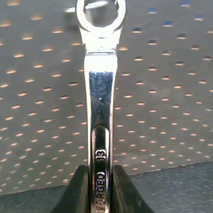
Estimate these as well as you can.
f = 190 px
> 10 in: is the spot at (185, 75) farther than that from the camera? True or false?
False
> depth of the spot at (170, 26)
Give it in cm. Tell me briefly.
The spot at (170, 26) has a depth from the camera of 16.4 cm.
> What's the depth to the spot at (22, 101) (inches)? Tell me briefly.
The camera sees the spot at (22, 101) at a depth of 7.5 in.
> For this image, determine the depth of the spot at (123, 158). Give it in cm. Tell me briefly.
The z-distance from the camera to the spot at (123, 158) is 26.6 cm.
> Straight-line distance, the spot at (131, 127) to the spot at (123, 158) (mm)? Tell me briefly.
Measured in 3D, the distance from the spot at (131, 127) to the spot at (123, 158) is 58 mm.
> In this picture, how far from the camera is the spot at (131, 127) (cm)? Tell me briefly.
The estimated depth of the spot at (131, 127) from the camera is 23.1 cm.
